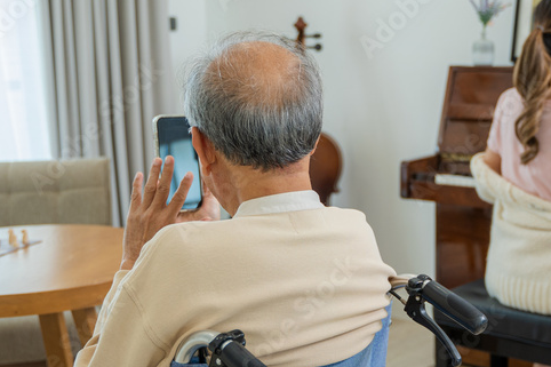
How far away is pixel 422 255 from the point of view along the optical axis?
152 inches

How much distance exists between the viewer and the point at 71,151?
151 inches

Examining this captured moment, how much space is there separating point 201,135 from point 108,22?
9.31ft

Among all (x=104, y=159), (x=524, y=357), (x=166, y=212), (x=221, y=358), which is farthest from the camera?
(x=104, y=159)

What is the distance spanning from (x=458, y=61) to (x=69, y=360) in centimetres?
209

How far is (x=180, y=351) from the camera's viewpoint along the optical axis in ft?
3.52

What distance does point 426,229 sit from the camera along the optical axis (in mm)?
3804

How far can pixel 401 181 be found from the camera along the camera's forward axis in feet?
9.85

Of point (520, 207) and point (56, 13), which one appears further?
point (56, 13)

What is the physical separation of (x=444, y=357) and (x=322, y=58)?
2.06 meters

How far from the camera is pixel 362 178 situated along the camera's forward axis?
4061 mm

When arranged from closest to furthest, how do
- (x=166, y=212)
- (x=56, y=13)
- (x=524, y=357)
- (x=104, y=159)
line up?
(x=166, y=212) < (x=524, y=357) < (x=104, y=159) < (x=56, y=13)

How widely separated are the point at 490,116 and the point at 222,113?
1.97 meters

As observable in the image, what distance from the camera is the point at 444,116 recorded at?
3.11 meters

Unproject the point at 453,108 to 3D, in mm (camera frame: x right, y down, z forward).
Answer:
(659, -280, 3092)

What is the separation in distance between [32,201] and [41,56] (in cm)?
98

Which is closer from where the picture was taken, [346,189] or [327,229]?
[327,229]

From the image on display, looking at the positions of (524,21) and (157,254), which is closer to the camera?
(157,254)

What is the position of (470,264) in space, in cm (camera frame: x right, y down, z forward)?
(73, 31, 313)

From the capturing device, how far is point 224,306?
109 centimetres

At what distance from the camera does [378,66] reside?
3891 mm

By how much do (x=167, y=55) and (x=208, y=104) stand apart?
297 centimetres

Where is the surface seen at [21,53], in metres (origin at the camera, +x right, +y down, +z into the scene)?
(-1.08, -0.56, 3.71)
